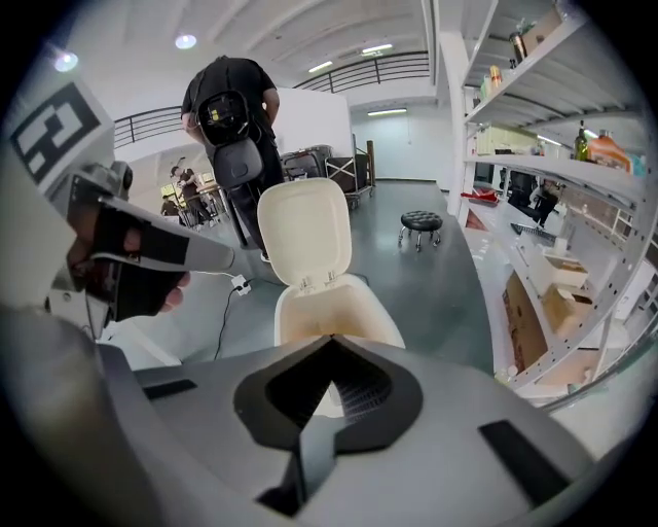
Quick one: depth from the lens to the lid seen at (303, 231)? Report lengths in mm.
around 332 mm

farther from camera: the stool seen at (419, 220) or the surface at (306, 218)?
the stool seen at (419, 220)

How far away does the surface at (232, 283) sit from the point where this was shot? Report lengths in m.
around 1.081 m

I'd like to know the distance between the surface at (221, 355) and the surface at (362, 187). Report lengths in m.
around 2.828 m

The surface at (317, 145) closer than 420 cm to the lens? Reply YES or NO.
YES

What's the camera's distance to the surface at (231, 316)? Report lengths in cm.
around 81.5 cm

